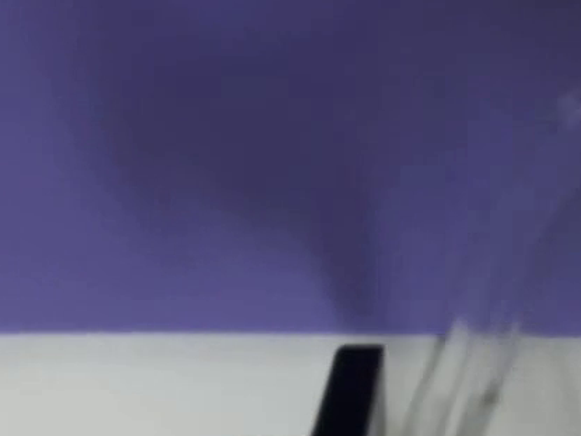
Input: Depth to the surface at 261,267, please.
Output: 0.177 m
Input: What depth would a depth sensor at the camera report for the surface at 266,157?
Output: 0.167 m
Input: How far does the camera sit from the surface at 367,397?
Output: 0.137 m
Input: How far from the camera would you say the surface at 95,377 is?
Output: 0.183 m
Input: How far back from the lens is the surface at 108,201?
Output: 0.168 m
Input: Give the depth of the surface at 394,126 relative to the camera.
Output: 0.168 m
